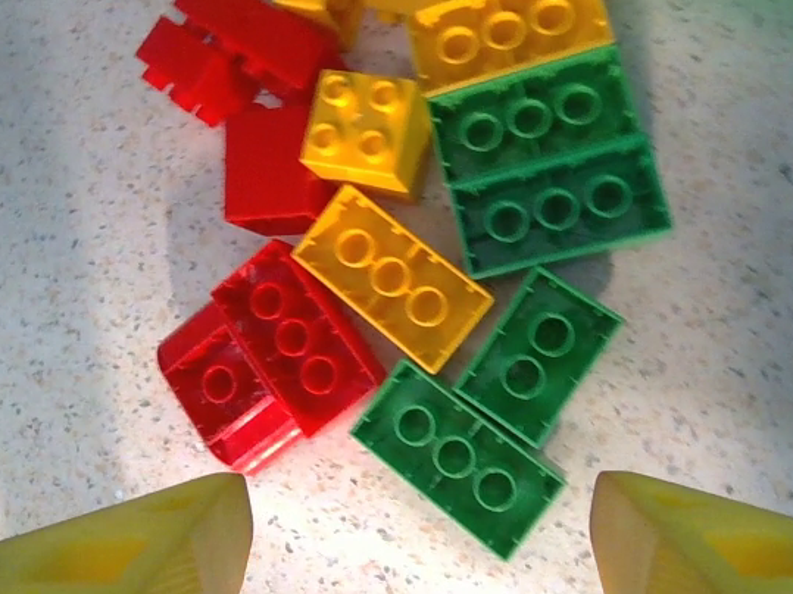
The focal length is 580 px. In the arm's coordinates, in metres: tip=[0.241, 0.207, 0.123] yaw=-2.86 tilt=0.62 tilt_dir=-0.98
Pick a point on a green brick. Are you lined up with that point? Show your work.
Green brick: at (433, 440)
Where the gripper would land if it went straight down: (480, 433)
Error right in the picture ≈ -0.017 m
Error up in the picture ≈ -0.004 m
Picture right, in the arm's axes = (cos(yaw), sin(yaw)) = (cos(-2.86), sin(-2.86)) = (-0.961, -0.278)
Picture up, in the arm's axes = (-sin(yaw), cos(yaw)) = (0.278, -0.961)
Move = error right × picture right + error up × picture up = -0.017 × (-0.961, -0.278) + (-0.004) × (0.278, -0.961) = (0.015, 0.009) m
Target = tip + move = (0.241, 0.207) + (0.015, 0.009) = (0.256, 0.216) m
Length of the move = √(0.015² + 0.009²) = 0.017 m
Lined up (within 0.02 m)? 0.017 < 0.02, so yes
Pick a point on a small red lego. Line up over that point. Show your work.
Small red lego: at (299, 341)
Where the gripper would land if it went straight down: (480, 433)
Error right in the picture ≈ -0.062 m
Error up in the picture ≈ 0.029 m
Picture right, in the arm's axes = (cos(yaw), sin(yaw)) = (cos(-2.86), sin(-2.86)) = (-0.961, -0.278)
Picture up, in the arm's axes = (-sin(yaw), cos(yaw)) = (0.278, -0.961)
Move = error right × picture right + error up × picture up = -0.062 × (-0.961, -0.278) + 0.029 × (0.278, -0.961) = (0.068, -0.011) m
Target = tip + move = (0.241, 0.207) + (0.068, -0.011) = (0.309, 0.196) m
Length of the move = √(0.068² + (-0.011)²) = 0.069 m
Lined up before moving (within 0.02 m)? 0.069 ≥ 0.02, so no
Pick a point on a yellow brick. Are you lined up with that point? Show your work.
Yellow brick: at (406, 290)
Where the gripper would land if it went straight down: (480, 433)
Error right in the picture ≈ -0.023 m
Error up in the picture ≈ 0.046 m
Picture right, in the arm's axes = (cos(yaw), sin(yaw)) = (cos(-2.86), sin(-2.86)) = (-0.961, -0.278)
Picture up, in the arm's axes = (-sin(yaw), cos(yaw)) = (0.278, -0.961)
Move = error right × picture right + error up × picture up = -0.023 × (-0.961, -0.278) + 0.046 × (0.278, -0.961) = (0.035, -0.038) m
Target = tip + move = (0.241, 0.207) + (0.035, -0.038) = (0.276, 0.169) m
Length of the move = √(0.035² + (-0.038)²) = 0.052 m
Lined up (within 0.02 m)? 0.052 ≥ 0.02, so no
